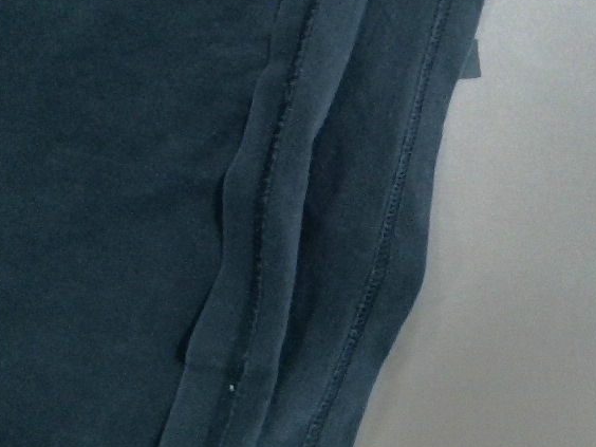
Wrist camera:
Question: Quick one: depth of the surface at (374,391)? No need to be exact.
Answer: 20 centimeters.

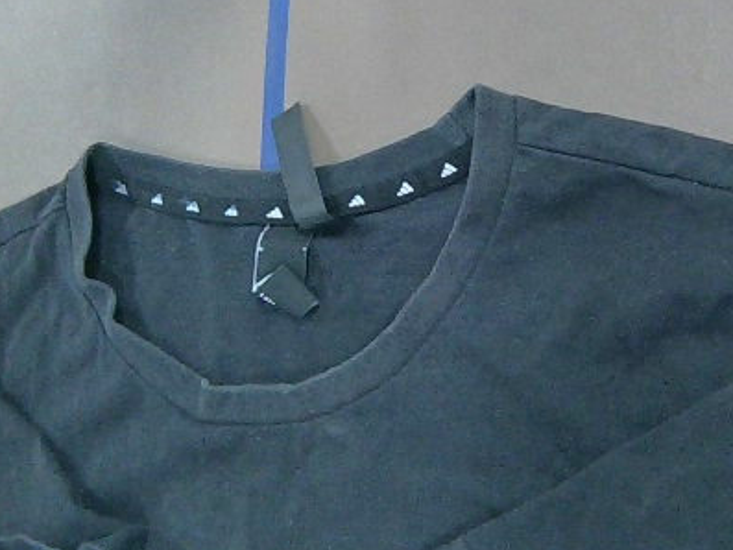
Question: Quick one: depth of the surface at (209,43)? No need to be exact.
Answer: 38 centimeters.

